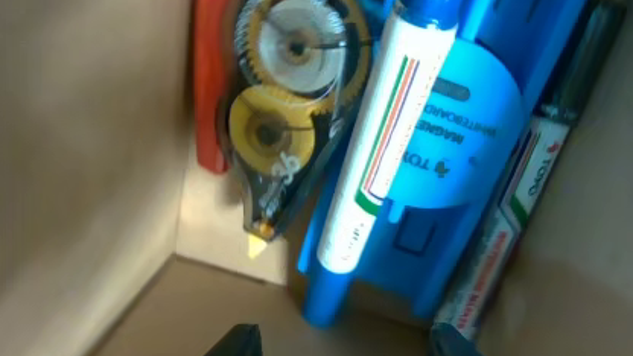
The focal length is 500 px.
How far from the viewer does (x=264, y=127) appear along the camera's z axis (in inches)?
5.97

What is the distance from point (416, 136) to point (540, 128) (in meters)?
0.04

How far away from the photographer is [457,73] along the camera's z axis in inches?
5.44

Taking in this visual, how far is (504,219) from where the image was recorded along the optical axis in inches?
6.52

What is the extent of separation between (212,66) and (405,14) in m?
0.07

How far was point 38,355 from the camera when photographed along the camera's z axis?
13.4 cm

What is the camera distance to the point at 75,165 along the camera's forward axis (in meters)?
0.12

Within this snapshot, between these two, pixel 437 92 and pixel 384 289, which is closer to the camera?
pixel 437 92

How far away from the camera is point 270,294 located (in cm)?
20.9

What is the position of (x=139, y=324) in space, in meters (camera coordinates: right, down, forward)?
(-0.062, 0.052, 0.177)

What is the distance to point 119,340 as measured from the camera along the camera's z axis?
16.9 cm

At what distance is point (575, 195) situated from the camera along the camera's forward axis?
5.66 inches

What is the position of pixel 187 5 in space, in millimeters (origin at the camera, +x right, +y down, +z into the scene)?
(-40, -54, 156)

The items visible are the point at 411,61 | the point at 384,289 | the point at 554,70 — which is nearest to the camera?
the point at 411,61

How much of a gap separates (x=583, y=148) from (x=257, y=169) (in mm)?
101

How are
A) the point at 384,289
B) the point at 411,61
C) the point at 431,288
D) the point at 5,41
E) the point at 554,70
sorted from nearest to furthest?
the point at 5,41, the point at 411,61, the point at 554,70, the point at 431,288, the point at 384,289

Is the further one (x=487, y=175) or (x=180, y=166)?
(x=180, y=166)

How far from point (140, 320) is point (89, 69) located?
0.10 metres

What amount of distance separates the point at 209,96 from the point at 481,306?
0.403 feet

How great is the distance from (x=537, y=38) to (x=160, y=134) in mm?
121

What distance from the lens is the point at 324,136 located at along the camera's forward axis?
0.15 meters

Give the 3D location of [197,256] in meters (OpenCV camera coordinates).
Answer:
(-0.051, 0.034, 0.214)

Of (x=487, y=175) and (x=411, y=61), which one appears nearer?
(x=411, y=61)
